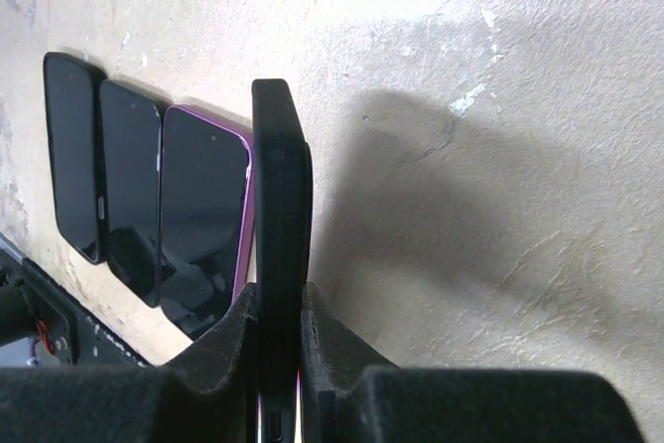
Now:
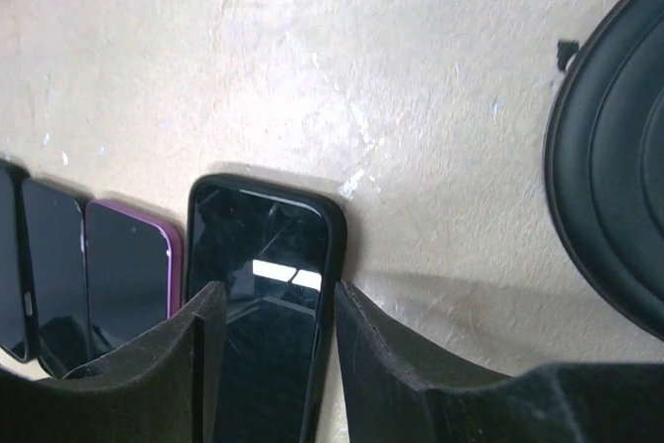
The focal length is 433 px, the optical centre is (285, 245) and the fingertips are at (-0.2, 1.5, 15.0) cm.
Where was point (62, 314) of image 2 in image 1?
[127, 223]
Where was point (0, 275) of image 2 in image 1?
[75, 178]
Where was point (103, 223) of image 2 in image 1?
[182, 131]
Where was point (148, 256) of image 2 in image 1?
[227, 166]
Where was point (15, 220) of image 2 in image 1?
[92, 123]
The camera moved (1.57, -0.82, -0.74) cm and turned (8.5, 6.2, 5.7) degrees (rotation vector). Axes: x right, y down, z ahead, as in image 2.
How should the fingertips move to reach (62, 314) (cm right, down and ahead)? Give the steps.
Same point in image 1: (127, 223)
Lens distortion: too large to triangulate
Depth: about 28.5 cm
Right of the camera = (x - centre x) * depth / focal length = (62 - 285) * 28.5 / 433 = -14.7 cm
Down from the camera = (y - centre y) * depth / focal length = (314 - 245) * 28.5 / 433 = 4.5 cm
From the fingertips = (right, down, depth) - fingertips = (-14.7, 4.5, 28.5) - (-0.2, 1.5, 15.0) = (-14.5, 3.0, 13.5) cm
Between the fingers? no
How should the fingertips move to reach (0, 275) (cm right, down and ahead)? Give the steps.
Same point in image 1: (75, 178)
Lens distortion: small, but there's too little parallax to triangulate reliably
Depth: about 31.6 cm
Right of the camera: about -21.0 cm
Down from the camera: about 2.2 cm
From the fingertips = (right, down, depth) - fingertips = (-21.0, 2.2, 31.6) - (-0.2, 1.5, 15.0) = (-20.8, 0.7, 16.6) cm
Between the fingers? no
